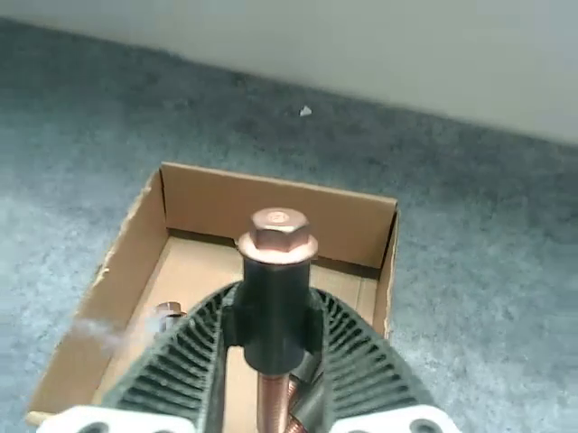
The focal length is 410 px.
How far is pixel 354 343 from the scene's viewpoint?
3.73 inches

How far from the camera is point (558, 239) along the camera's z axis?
0.285 meters

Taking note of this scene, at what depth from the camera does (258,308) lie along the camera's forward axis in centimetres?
10.6

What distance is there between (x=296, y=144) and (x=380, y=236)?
12.8 cm

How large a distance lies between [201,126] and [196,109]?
0.93 inches

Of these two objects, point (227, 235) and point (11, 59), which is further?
point (11, 59)

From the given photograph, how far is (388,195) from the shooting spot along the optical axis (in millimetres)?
310

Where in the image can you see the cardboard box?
[272,203]

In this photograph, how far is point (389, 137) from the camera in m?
0.344

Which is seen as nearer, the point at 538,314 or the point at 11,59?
the point at 538,314

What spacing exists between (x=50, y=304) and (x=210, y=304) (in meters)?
0.208

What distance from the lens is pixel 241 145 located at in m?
0.342

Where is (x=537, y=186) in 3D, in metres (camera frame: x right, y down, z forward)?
(0.182, -0.024, 0.313)

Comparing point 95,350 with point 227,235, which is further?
point 227,235

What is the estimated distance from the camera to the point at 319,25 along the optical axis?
1.103 ft

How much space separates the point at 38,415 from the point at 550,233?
32.1 centimetres

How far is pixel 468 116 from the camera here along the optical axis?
354 mm

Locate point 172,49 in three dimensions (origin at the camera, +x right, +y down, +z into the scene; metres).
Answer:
(-0.127, -0.170, 0.412)
